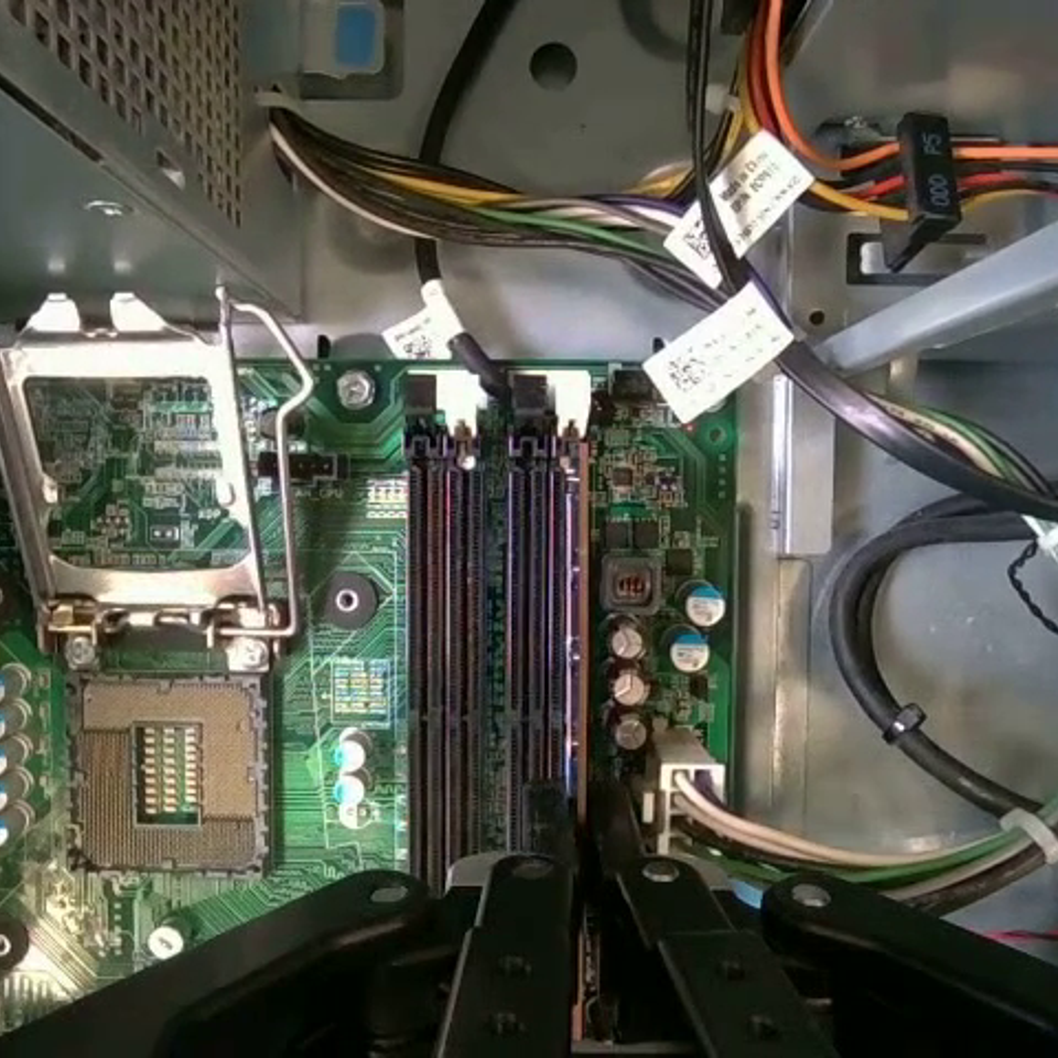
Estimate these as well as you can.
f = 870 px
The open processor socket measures 4.0 cm across.
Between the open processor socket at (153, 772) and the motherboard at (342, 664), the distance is 4.6 cm.
